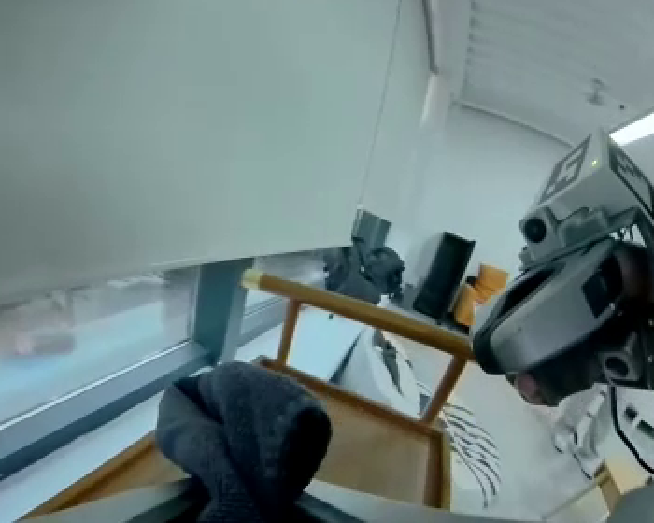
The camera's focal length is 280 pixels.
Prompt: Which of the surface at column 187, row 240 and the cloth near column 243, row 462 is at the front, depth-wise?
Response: cloth near column 243, row 462

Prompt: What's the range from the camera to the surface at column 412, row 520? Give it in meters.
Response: 0.060

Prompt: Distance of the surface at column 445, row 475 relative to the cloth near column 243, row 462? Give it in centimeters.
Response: 30.8

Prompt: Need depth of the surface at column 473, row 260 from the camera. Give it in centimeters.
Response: 376.6

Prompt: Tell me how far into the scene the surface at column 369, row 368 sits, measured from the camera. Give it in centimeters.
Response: 103.8

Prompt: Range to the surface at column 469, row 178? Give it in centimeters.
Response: 372.7

